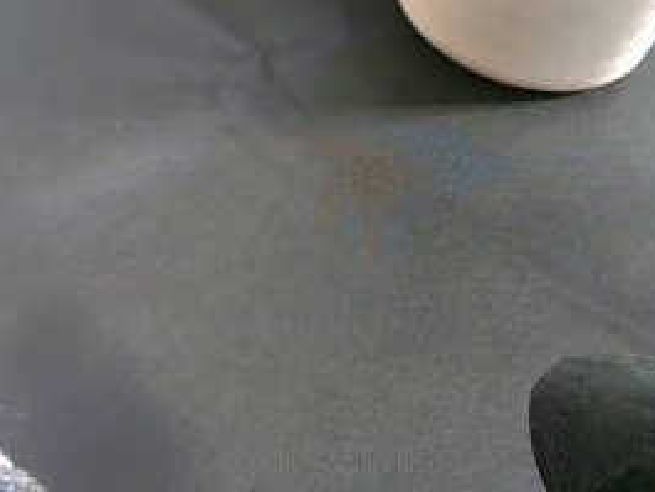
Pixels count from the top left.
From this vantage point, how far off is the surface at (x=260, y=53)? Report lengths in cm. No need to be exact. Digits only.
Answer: 21
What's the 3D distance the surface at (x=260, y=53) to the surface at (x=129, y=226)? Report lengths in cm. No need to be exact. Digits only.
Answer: 6
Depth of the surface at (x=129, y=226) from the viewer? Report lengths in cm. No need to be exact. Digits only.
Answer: 17
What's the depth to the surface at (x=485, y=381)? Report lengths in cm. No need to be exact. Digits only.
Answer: 17
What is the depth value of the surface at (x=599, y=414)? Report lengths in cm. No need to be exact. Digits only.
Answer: 9
